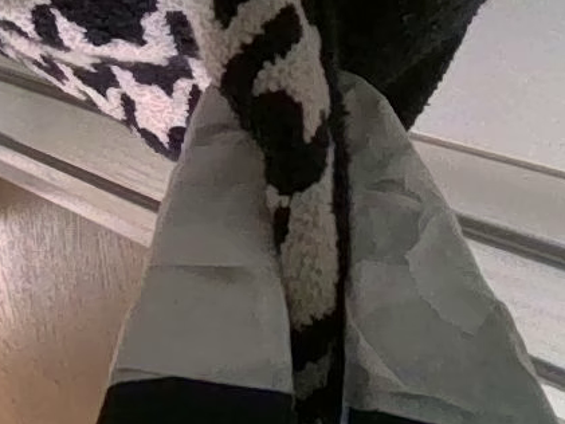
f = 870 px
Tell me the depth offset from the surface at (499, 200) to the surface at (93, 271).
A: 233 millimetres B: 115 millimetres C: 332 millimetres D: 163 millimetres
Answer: C: 332 millimetres
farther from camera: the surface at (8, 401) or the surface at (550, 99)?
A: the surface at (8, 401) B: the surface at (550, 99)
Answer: A: the surface at (8, 401)
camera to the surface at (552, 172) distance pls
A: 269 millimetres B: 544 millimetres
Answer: A: 269 millimetres
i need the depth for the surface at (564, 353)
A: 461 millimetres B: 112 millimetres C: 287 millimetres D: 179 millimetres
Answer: C: 287 millimetres
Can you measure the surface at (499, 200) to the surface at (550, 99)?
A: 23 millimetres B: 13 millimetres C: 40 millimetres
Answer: C: 40 millimetres
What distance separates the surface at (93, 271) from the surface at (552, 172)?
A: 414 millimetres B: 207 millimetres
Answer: A: 414 millimetres
